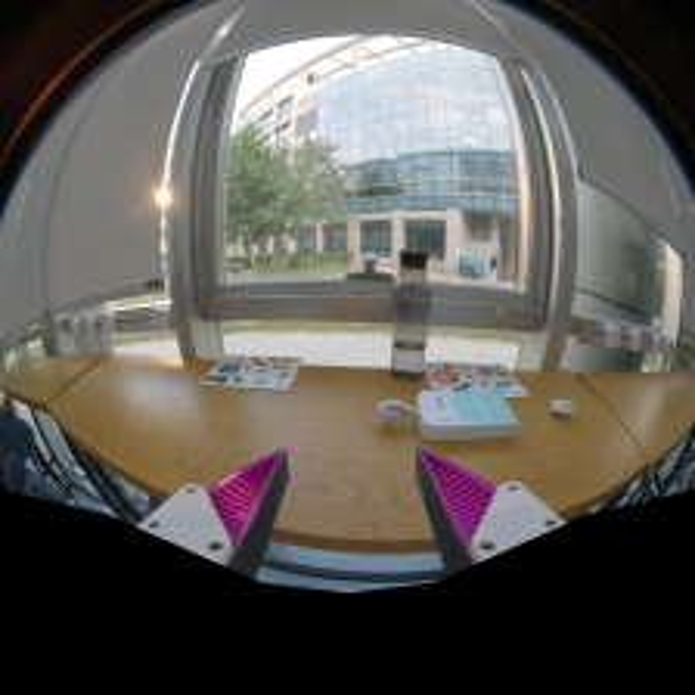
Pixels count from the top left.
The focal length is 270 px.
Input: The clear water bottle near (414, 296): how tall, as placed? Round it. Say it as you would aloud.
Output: twenty-four centimetres
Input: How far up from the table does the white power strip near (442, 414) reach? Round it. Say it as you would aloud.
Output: three centimetres
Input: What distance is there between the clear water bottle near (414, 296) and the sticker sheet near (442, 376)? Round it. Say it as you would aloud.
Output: nineteen centimetres
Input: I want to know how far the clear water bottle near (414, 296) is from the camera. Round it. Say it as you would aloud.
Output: forty-eight centimetres
